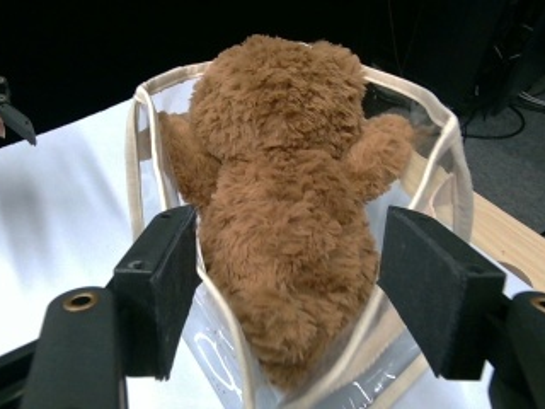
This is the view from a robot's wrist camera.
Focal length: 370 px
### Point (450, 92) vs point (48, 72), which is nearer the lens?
point (48, 72)

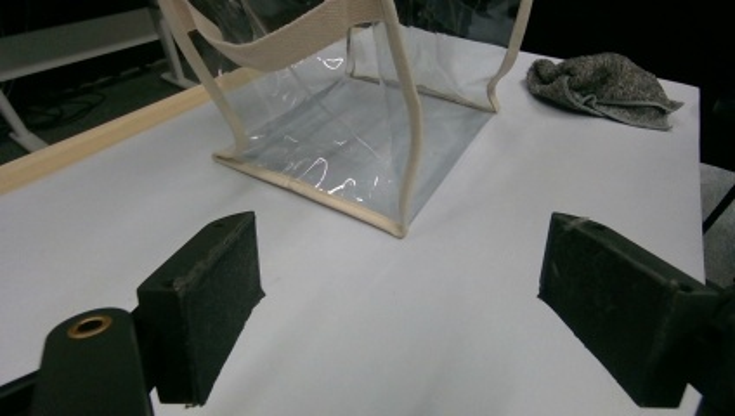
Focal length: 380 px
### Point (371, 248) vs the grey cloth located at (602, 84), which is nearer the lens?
point (371, 248)

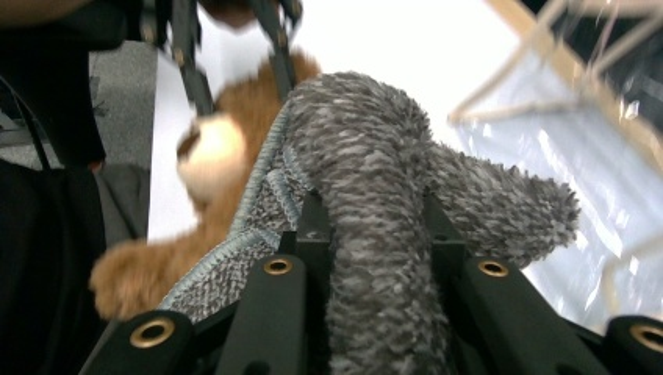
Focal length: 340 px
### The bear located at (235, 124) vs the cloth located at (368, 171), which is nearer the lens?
the cloth

